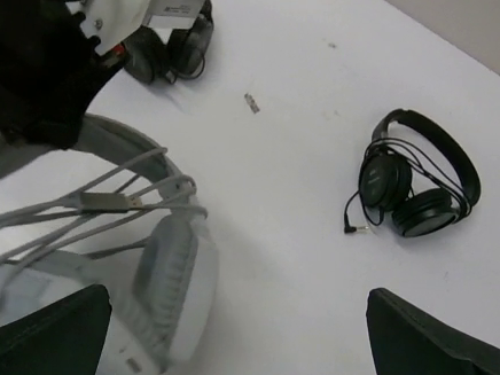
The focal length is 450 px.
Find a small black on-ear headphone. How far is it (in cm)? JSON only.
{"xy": [392, 159], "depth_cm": 50.6}
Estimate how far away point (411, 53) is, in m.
0.664
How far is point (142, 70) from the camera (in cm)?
53.1
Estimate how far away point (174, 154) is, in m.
0.528
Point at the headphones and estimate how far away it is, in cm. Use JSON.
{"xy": [159, 314], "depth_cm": 31.0}
